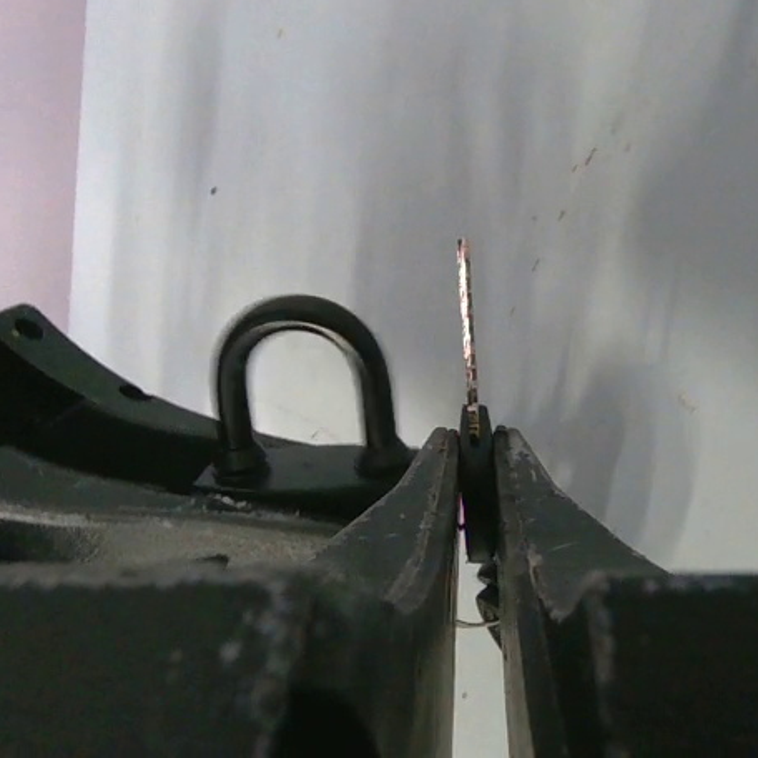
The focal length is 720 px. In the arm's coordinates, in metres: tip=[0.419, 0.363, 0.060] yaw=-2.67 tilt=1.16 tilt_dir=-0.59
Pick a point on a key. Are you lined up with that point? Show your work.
Key: pixel (476, 459)
Going straight down, the gripper lands at: (604, 436)
Gap right in the image: about 0.014 m (as if seen from straight overhead; perspective puts the point's pixel left of the landing spot)
Gap up in the image: about -0.001 m
Image right, in the arm's axes = (cos(yaw), sin(yaw)) = (cos(-2.67), sin(-2.67)) = (-0.891, -0.454)
Image up, in the arm's axes = (-sin(yaw), cos(yaw)) = (0.454, -0.891)
Move = gap right * image right + gap up * image up = 0.014 * (-0.891, -0.454) + (-0.001) * (0.454, -0.891) = (-0.013, -0.005) m
Goal = tip + move = (0.419, 0.363) + (-0.013, -0.005) = (0.406, 0.358) m
Length of the move = sqrt((-0.013)^2 + (-0.005)^2) = 0.014 m
Lined up (within 0.02 m)? 0.014 < 0.02, so yes
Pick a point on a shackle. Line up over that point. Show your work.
Shackle: pixel (303, 376)
Going straight down, the gripper lands at: (604, 436)
Gap right in the image: about -0.146 m
Gap up in the image: about 0.018 m
Image right, in the arm's axes = (cos(yaw), sin(yaw)) = (cos(-2.67), sin(-2.67)) = (-0.891, -0.454)
Image up, in the arm's axes = (-sin(yaw), cos(yaw)) = (0.454, -0.891)
Move = gap right * image right + gap up * image up = -0.146 * (-0.891, -0.454) + 0.018 * (0.454, -0.891) = (0.138, 0.050) m
Goal = tip + move = (0.419, 0.363) + (0.138, 0.050) = (0.557, 0.413) m
Length of the move = sqrt(0.138^2 + 0.050^2) = 0.147 m
Lined up to begin with (within 0.02 m)? 0.147 >= 0.02, so no
